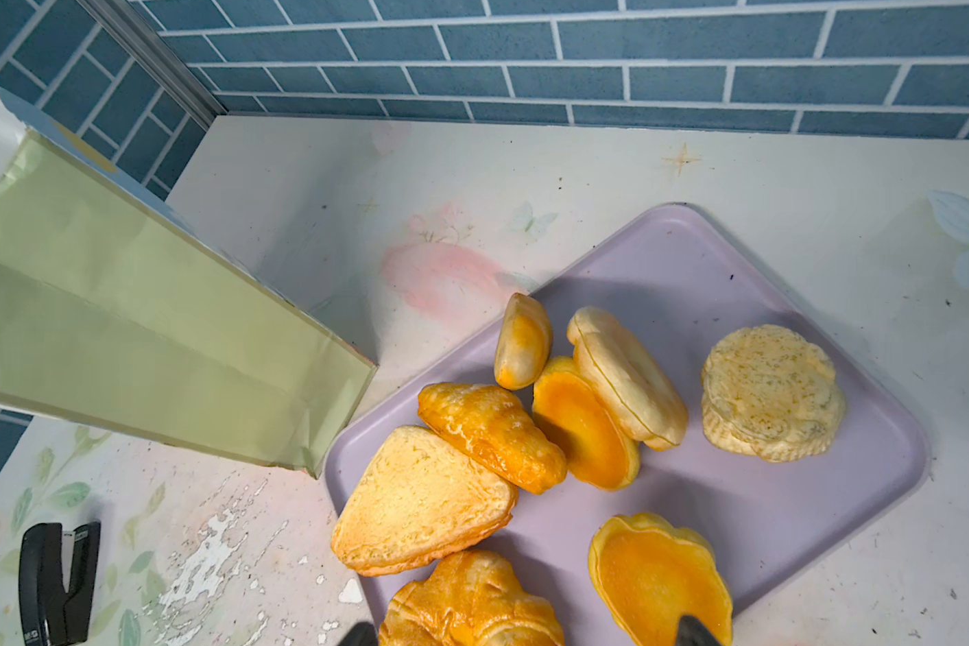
If the image were spun a whole turn in its own plane, would the round speckled bun at (773, 400) lie to the left or right of the glossy orange toy pastry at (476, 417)?
Right

With the gripper at the image centre, which of its sides is less likely to bump the round speckled bun at (773, 400), left or right?
Left

